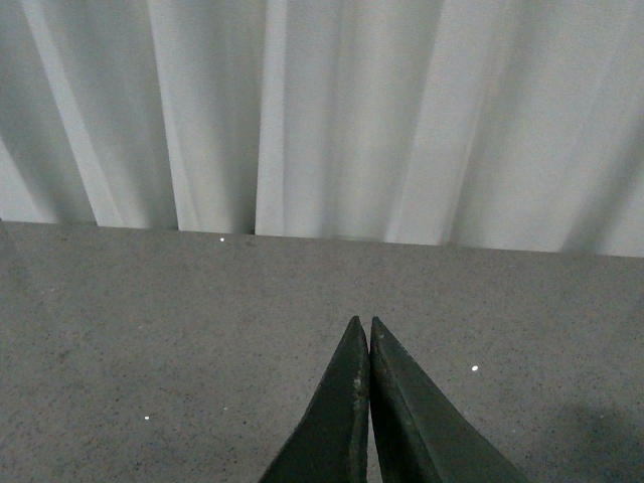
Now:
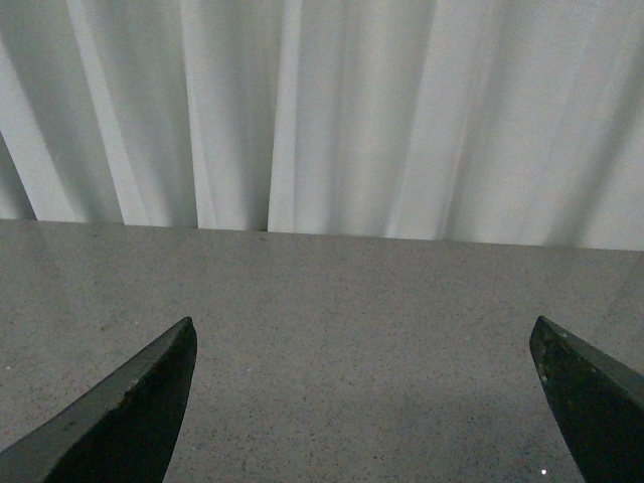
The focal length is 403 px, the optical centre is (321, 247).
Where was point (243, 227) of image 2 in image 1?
[228, 230]
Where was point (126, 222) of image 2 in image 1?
[99, 223]
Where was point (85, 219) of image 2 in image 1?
[53, 220]
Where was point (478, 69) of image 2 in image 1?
[494, 56]
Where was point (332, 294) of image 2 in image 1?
[324, 311]
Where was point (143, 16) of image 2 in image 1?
out of view
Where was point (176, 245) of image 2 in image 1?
[153, 250]
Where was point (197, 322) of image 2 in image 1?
[170, 347]
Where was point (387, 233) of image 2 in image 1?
[387, 238]
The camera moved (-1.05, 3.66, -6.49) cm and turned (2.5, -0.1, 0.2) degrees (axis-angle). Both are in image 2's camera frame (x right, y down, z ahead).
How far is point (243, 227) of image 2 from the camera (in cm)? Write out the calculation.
Match in image 1: (228, 230)
Lens distortion: small
Without the rotation = (228, 230) rotated by (-2.5, 0.1, -0.2) degrees = (229, 248)
Shift in y = 248 - 227 = 21 px
Pixels from centre = 248 - 247 = 1 px
Depth = (focal length × move down - pixels from centre × move ahead) / shift = (403 × 3.66 - 1 × (-6.49)) / 21 = (1474.98 - (-6.49)) / 21 = 1481.47 / 21 = 70.5 cm
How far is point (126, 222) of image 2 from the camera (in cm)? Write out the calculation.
Match in image 1: (99, 223)
Lens distortion: small
Without the rotation = (99, 223) rotated by (-2.5, 0.1, -0.2) degrees = (100, 241)
Shift in x = 100 - 126 = -26 px
Pixels from centre = 100 - 321 = -221 px
Depth = (focal length × move right - pixels from centre × move ahead) / shift = (403 × (-1.05) - (-221) × (-6.49)) / (-26) = (-423.15 - 1434.29) / (-26) = -1857.44 / (-26) = 71.4 cm
